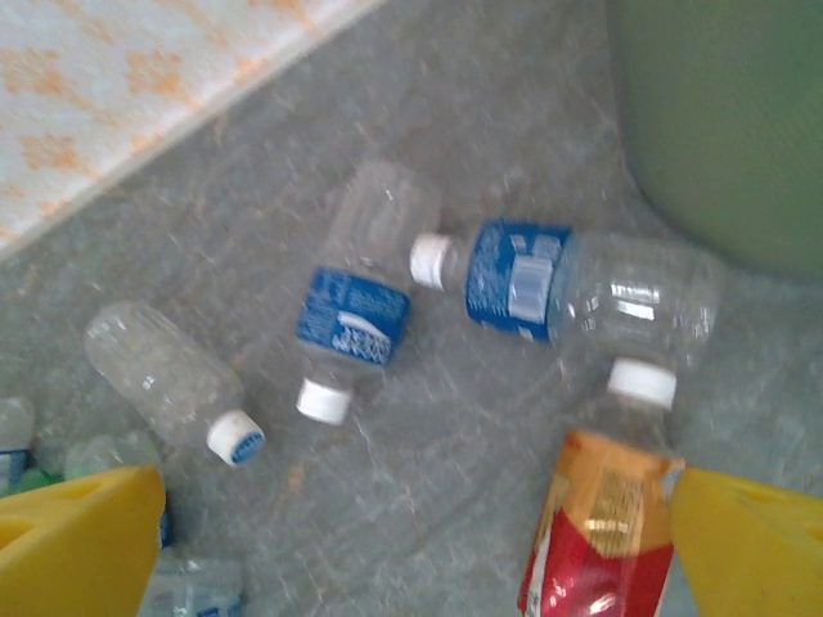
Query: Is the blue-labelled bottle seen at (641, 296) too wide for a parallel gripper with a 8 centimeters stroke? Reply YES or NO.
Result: NO
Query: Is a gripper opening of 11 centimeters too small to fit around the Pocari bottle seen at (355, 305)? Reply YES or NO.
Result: NO
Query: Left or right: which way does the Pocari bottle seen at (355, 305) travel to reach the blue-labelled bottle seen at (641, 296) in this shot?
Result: right
